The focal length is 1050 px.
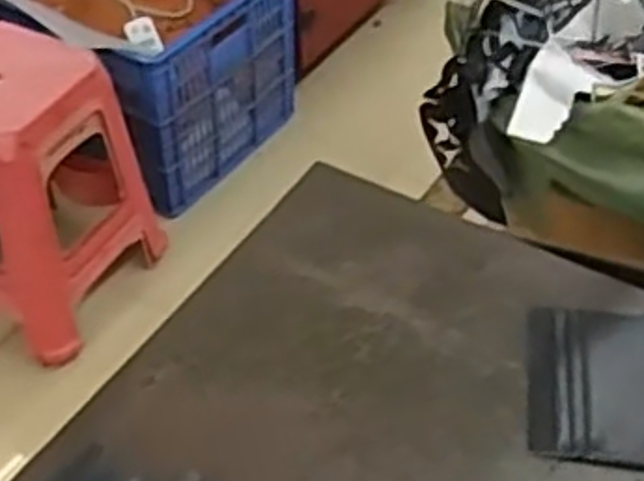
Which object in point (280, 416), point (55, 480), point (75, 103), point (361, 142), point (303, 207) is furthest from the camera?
point (361, 142)

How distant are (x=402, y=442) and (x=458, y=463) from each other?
32mm

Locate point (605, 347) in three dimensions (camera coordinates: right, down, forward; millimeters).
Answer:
(163, 61, 609)

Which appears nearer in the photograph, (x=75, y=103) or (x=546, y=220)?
(x=546, y=220)

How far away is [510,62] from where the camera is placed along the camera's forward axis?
1229mm

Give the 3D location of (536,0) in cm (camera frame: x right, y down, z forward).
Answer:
(25.0, -27.9, 121.8)

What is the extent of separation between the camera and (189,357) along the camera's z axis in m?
0.608

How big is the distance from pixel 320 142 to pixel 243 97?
0.232 metres

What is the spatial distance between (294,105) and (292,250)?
1.711 meters

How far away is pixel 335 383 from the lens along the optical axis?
0.601 m

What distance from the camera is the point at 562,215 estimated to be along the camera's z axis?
1.297 m

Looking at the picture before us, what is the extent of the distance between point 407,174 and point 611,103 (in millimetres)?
1153

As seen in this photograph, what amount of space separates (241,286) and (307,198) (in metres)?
0.090

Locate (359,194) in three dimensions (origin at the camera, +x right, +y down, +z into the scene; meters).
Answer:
(0.025, -0.031, 0.714)

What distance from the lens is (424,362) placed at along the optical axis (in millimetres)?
611

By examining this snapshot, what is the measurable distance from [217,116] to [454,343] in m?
1.550

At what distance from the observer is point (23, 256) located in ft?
5.688

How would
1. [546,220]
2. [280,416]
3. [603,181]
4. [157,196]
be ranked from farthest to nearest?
1. [157,196]
2. [546,220]
3. [603,181]
4. [280,416]

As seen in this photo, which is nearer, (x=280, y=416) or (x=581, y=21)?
(x=280, y=416)

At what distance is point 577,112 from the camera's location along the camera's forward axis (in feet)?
3.706

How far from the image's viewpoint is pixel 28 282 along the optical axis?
1.744m

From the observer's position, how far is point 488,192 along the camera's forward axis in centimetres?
134.4
